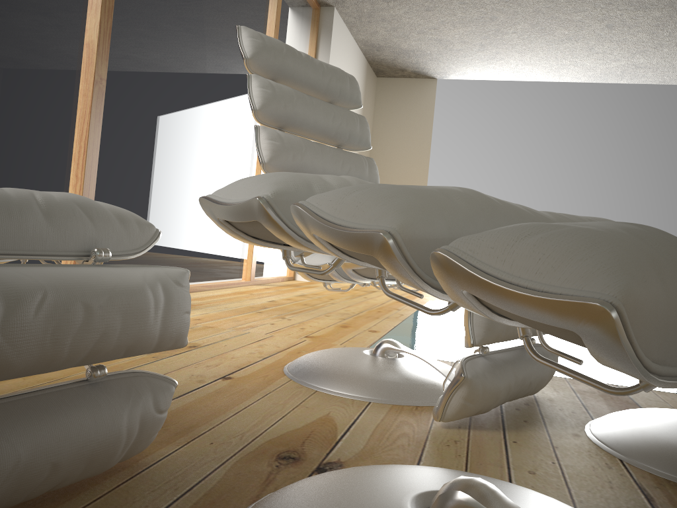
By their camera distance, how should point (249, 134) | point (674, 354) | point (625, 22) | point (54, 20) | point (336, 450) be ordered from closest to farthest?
point (674, 354) < point (336, 450) < point (54, 20) < point (249, 134) < point (625, 22)

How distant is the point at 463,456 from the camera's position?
106cm

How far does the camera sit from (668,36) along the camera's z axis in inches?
202

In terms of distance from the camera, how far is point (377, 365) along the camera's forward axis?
59.7 inches

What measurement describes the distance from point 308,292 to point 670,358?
3.84m

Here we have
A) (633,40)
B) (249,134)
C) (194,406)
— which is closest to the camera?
(194,406)

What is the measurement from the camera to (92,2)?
7.84ft

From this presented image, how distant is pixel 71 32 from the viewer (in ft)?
7.49

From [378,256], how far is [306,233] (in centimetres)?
10

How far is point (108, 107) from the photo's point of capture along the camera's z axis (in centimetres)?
255

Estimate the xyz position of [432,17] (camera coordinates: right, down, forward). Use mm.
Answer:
(841, -1952, 5230)

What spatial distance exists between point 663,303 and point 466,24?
5454 millimetres

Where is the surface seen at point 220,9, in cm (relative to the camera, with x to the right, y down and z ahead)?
(-70, -134, 346)

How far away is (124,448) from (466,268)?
0.64 meters

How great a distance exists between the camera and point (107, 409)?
2.54 ft

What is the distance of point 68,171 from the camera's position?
92.1 inches

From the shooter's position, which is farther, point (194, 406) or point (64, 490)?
point (194, 406)

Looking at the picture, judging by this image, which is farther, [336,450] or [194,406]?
[194,406]

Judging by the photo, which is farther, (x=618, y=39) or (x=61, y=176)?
(x=618, y=39)

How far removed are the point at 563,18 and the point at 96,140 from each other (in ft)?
13.6

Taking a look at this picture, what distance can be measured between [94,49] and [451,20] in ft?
12.0

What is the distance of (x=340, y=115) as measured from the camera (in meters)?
1.90

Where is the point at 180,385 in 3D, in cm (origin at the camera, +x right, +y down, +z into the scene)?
(-37, 34, 136)
